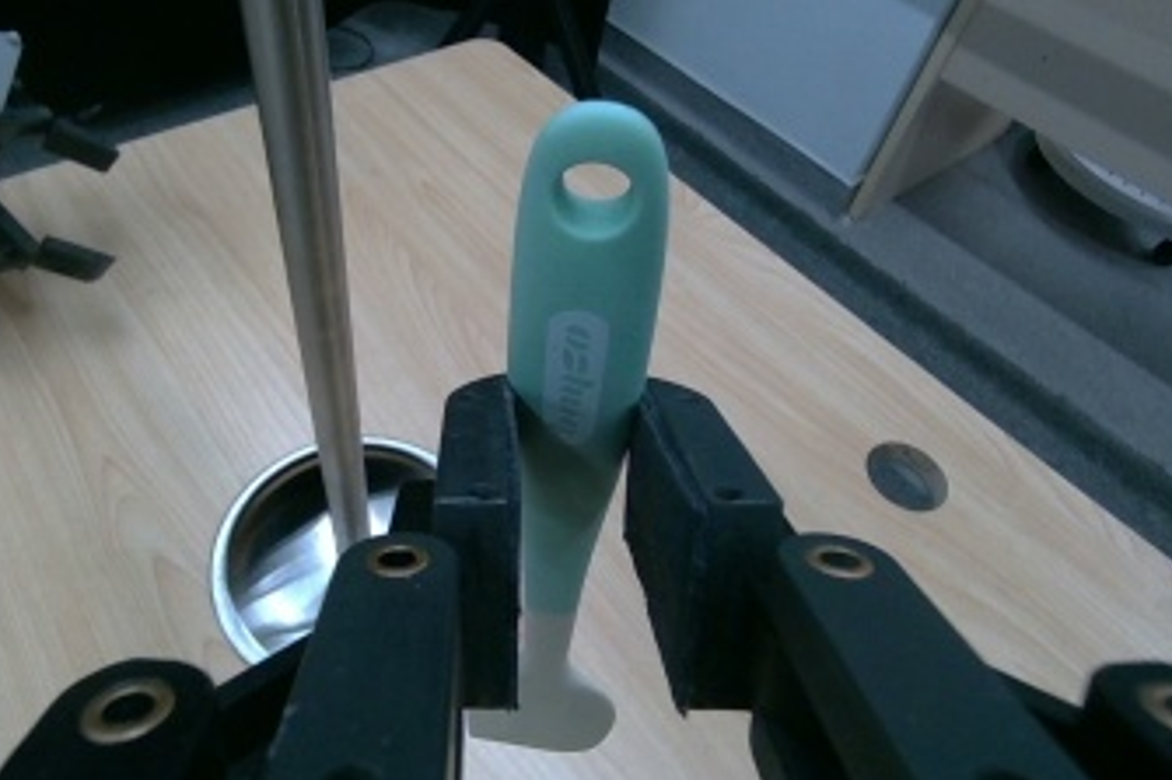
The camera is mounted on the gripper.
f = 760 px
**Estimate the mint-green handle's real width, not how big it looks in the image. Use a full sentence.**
The width of the mint-green handle is 0.7 inches.

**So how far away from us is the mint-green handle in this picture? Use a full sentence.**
The depth of the mint-green handle is 3.4 inches.

